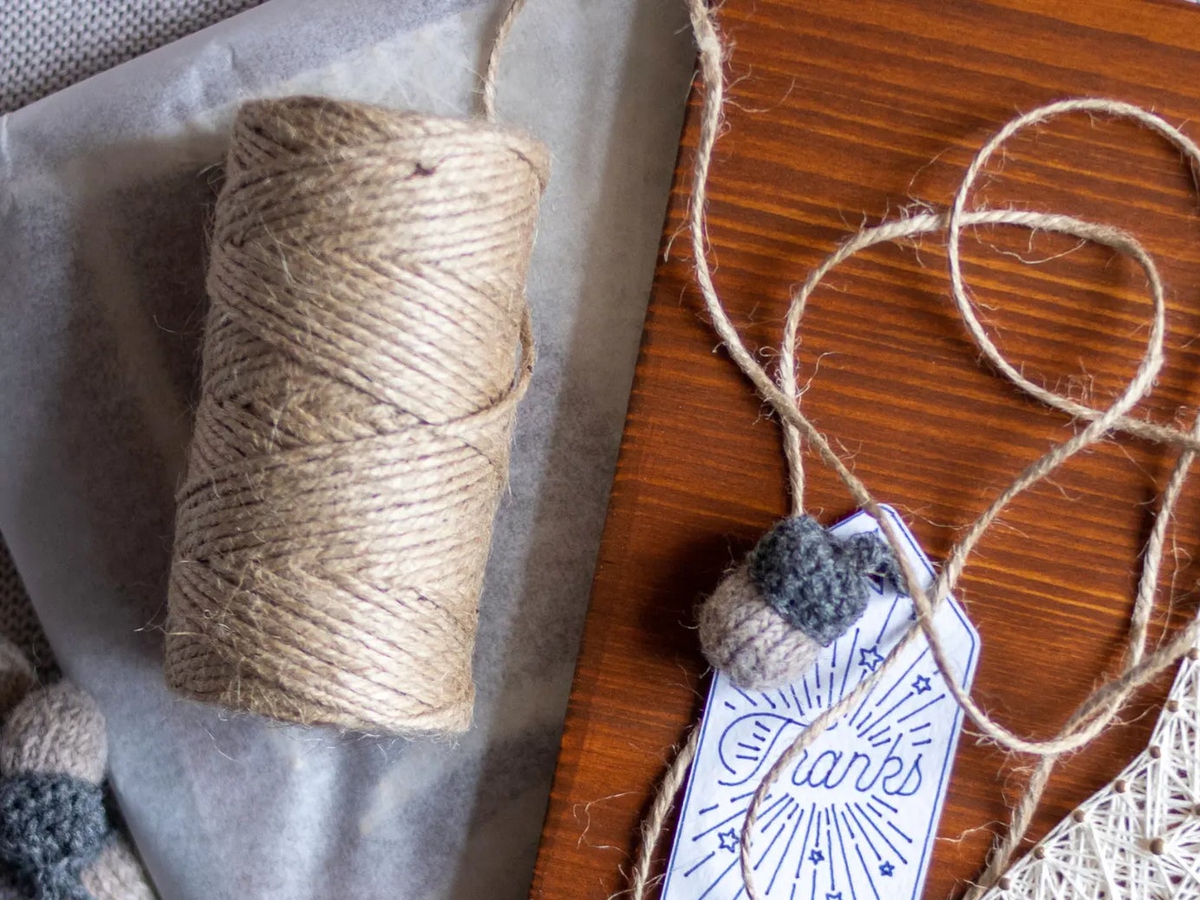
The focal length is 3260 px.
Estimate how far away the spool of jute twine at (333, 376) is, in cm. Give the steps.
Edge pixels: (393, 109), (317, 723)
Real size ≈ 11.7 cm
Apparent size = √((393 - 317)² + (723 - 109)²) = 619 px
Depth = focal length × real size / apparent size = 3260 × 11.7 / 619 = 61.6 cm
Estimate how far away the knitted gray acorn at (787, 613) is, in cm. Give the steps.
Edge pixels: (715, 668), (879, 533)
Real size ≈ 4.0 cm
Apparent size = √((879 - 715)² + (668 - 533)²) = 212 px
Depth = focal length × real size / apparent size = 3260 × 4.0 / 212 = 61.5 cm
